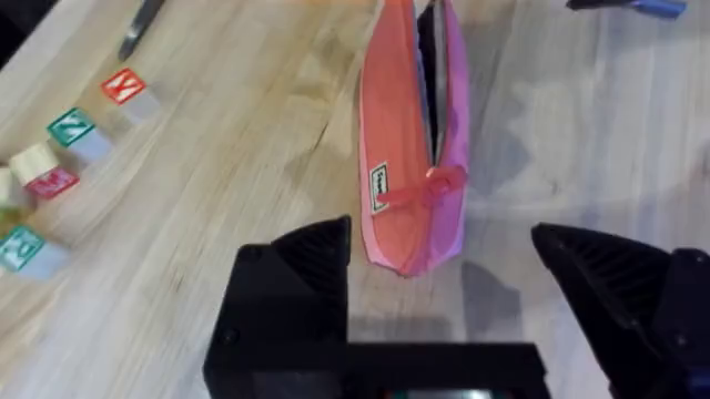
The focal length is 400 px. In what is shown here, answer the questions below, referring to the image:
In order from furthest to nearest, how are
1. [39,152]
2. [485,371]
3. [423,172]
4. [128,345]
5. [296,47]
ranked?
[296,47], [39,152], [128,345], [423,172], [485,371]

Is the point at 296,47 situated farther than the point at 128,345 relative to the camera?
Yes

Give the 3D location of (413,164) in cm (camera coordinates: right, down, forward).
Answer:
(3.9, -2.5, 25.8)

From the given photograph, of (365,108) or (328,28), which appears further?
(328,28)

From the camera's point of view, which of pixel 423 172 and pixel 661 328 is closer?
pixel 661 328

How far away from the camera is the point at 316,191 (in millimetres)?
349

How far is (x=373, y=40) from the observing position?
0.34 meters

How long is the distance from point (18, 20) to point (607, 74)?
1.99 meters

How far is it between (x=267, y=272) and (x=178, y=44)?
1.183 feet

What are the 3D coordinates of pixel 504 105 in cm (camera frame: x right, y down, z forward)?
(14.5, -9.4, 38.4)

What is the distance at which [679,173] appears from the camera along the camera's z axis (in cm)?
36.2

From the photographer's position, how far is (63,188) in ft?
1.13

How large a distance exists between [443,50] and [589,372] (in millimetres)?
261

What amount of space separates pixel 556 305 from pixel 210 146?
319 millimetres

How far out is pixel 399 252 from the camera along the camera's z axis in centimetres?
28.9

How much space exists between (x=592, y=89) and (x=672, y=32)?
0.408 ft

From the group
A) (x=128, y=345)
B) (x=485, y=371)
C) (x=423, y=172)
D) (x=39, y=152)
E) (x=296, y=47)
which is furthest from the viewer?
(x=296, y=47)

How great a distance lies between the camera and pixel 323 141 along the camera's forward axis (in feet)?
1.20

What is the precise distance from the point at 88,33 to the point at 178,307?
302mm

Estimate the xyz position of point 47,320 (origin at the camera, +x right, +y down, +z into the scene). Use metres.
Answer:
(-0.231, 0.088, 0.306)

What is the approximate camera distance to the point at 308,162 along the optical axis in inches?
14.11

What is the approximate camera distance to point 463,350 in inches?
3.64

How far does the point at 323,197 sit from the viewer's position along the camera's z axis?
1.137 ft
